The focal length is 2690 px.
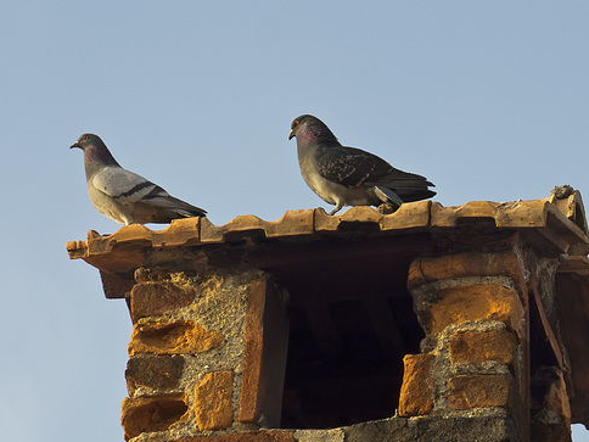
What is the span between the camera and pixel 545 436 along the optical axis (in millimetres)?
12304

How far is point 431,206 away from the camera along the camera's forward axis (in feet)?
37.4

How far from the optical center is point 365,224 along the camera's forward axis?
452 inches

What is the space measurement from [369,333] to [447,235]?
8.35 ft

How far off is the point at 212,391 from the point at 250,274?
31.8 inches

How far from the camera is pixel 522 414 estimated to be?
11.1 m

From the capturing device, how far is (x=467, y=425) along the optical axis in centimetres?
1044

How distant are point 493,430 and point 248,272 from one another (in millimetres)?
1908

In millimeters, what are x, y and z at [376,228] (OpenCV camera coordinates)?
(351, 31, 11494)

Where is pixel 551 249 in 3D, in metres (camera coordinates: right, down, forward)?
(1.14, 0.12, 11.95)

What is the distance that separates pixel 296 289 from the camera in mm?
12615

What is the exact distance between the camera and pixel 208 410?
11.2m

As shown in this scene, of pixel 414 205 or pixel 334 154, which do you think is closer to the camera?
pixel 414 205

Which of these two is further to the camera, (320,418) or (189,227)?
(320,418)

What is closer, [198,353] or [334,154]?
[198,353]

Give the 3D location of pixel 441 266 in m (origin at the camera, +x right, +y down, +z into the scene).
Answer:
(0.63, 0.19, 11.52)

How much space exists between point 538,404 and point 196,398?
195 cm

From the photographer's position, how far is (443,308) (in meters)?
11.4

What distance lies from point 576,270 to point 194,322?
85.8 inches

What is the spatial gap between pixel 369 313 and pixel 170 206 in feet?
4.51

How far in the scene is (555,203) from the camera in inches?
480
